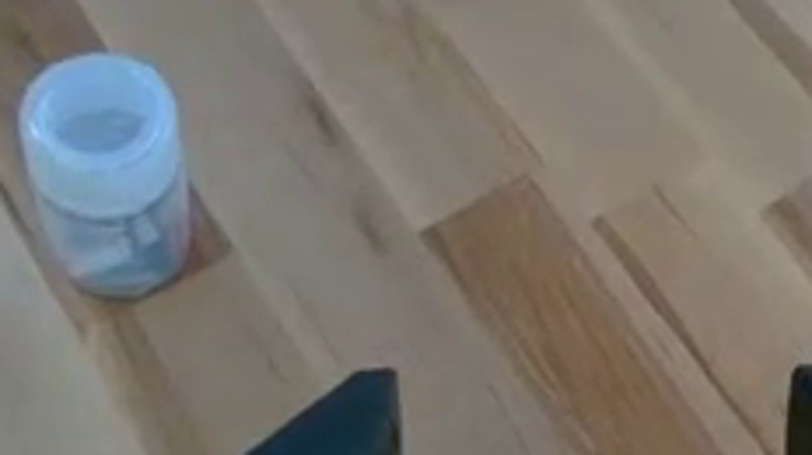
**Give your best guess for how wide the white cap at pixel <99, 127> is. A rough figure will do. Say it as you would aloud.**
thirty millimetres

